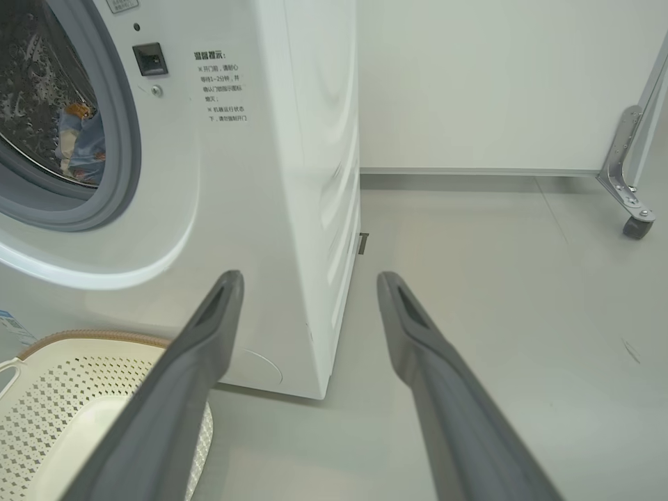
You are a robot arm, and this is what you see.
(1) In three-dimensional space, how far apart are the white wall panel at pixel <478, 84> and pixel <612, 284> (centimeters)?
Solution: 45.7 cm.
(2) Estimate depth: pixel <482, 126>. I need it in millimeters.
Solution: 789 mm.
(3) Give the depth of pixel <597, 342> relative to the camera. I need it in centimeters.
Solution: 56.4 cm.
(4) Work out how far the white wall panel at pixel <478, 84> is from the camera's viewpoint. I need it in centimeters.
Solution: 73.4 cm.
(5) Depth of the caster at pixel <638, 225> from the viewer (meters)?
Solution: 0.740 m.
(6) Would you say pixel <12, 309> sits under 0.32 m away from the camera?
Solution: Nope.
